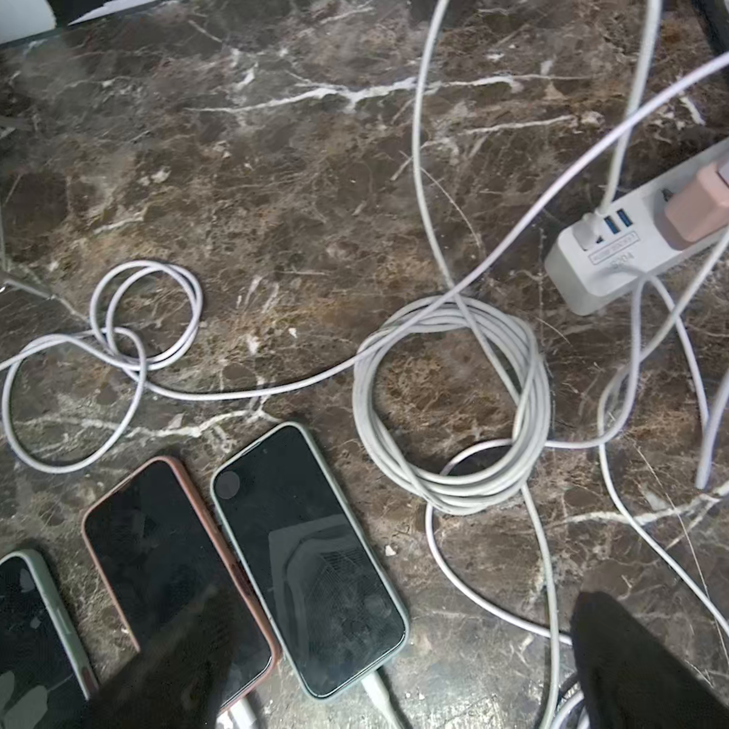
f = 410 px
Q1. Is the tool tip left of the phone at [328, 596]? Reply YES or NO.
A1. NO.

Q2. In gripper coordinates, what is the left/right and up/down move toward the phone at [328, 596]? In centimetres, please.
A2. It's 4.4 cm left and 13.9 cm down in the gripper's frame.

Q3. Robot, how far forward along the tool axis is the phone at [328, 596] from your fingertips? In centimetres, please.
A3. 10.5 cm or so.

